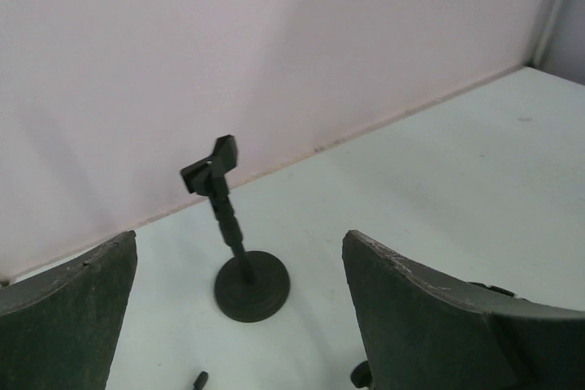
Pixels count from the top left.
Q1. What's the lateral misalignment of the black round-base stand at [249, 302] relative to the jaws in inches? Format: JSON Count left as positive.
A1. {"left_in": -0.4}

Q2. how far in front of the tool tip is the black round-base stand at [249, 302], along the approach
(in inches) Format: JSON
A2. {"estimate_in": 4.4}

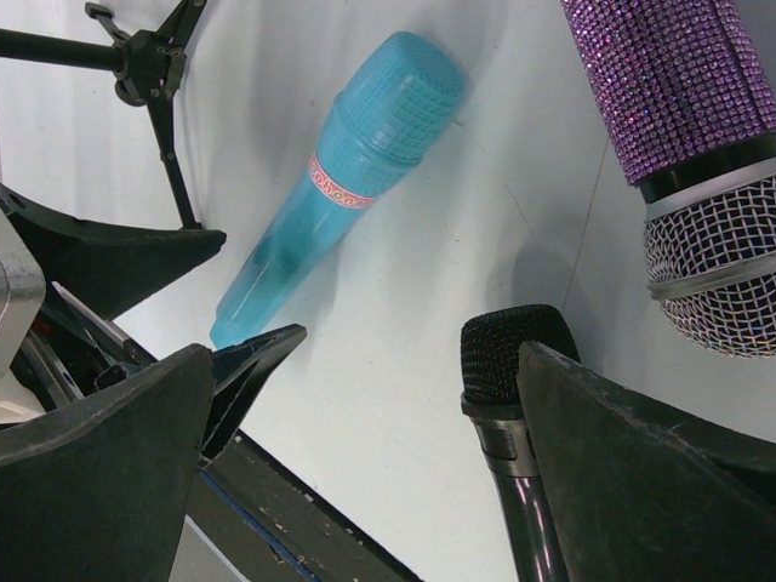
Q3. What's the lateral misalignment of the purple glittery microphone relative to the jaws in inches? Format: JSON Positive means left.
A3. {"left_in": -3.8}

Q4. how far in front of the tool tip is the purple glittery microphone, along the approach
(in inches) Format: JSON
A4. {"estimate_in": 0.3}

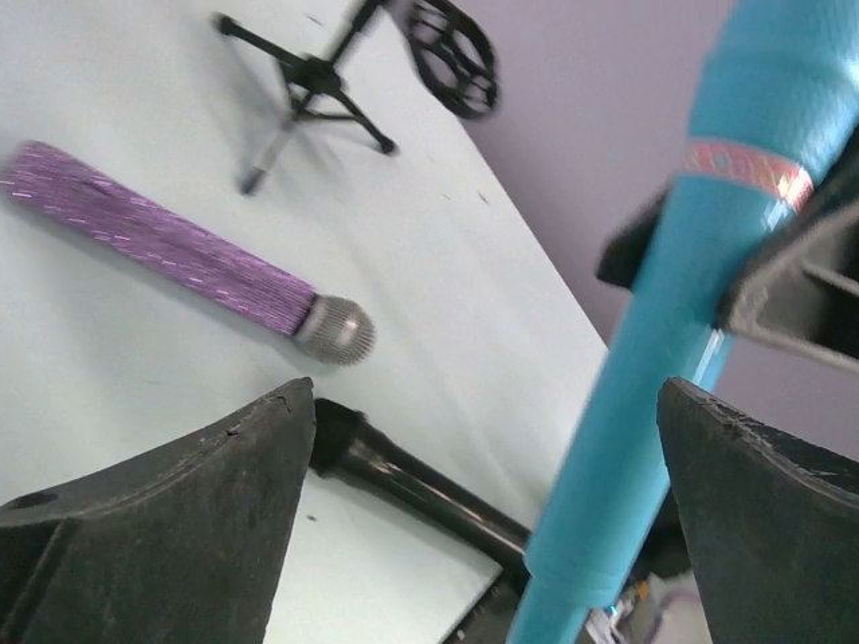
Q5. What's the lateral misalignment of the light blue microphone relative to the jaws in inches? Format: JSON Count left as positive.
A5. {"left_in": -3.1}

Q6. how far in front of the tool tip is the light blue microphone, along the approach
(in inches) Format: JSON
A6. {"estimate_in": 2.4}

